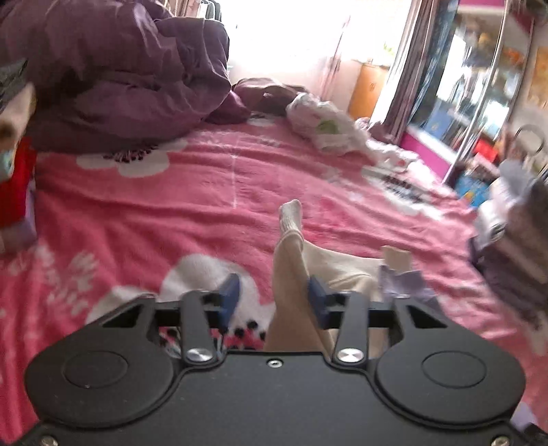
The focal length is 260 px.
Prompt: What's the camera's distance to the pink flowered bedspread @ (171, 206), in millimetres? Tell me briefly.
Response: 305 mm or so.

Prompt: how far away is pixel (96, 281) from the camera in this shot
In millimetres, please. Tell me briefly.
Response: Somewhere near 195 mm.

Prompt: Measure how far the white printed garment @ (325, 127) and the pink flowered bedspread @ (171, 206) are from each other. In millimetres, please. Answer in a sentence.
Response: It comes to 451 mm.

Prompt: What's the camera's distance to the white printed garment @ (325, 127), in millimetres? Tell me briefly.
Response: 605 mm, roughly.

Prompt: Find the depth of pixel (419, 69). In millimetres, please. Tell me briefly.
Response: Looks like 1580 mm.

